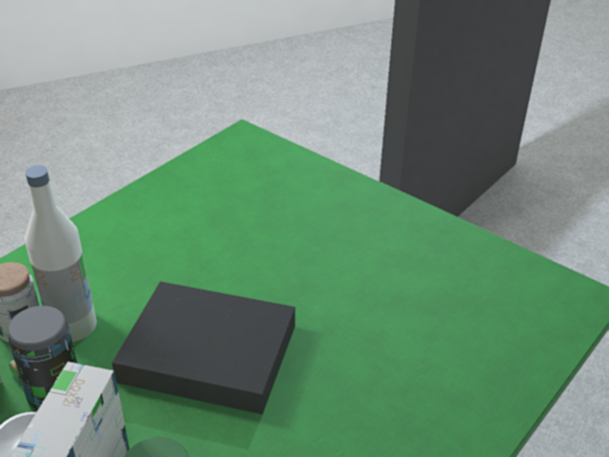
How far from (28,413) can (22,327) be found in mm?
128

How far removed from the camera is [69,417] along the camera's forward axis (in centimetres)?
89.0

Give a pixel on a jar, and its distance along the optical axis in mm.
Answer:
[40, 349], 1083 mm

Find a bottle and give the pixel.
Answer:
[57, 257]

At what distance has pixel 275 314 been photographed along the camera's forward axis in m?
1.26

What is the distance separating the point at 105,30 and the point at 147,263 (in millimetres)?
2135

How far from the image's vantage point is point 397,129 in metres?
2.08

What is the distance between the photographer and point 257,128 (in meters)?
1.78

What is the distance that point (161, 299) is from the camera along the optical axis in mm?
1281

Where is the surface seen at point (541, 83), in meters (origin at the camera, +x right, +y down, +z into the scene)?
(0.995, -0.608, 3.358)

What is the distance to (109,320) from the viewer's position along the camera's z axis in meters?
1.31

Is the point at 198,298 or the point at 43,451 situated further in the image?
the point at 198,298

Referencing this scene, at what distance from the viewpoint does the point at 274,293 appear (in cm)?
136.2

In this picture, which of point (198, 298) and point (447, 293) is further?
point (447, 293)

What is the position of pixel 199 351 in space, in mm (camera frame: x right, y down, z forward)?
(-157, 184, 1194)

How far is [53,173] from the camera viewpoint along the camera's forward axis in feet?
9.16

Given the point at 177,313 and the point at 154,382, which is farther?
the point at 177,313

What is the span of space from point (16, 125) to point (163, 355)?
2.13 meters

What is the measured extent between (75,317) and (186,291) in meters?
0.18
